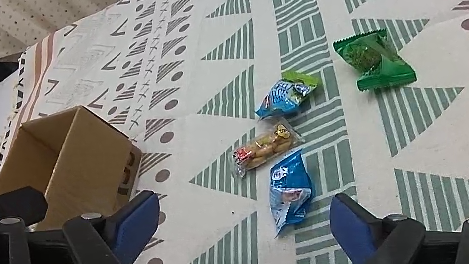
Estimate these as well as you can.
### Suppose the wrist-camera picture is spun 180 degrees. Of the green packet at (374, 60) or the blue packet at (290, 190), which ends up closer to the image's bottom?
the green packet

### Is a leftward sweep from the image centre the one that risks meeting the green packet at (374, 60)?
no

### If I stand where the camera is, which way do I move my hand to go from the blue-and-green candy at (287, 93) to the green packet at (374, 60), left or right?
right

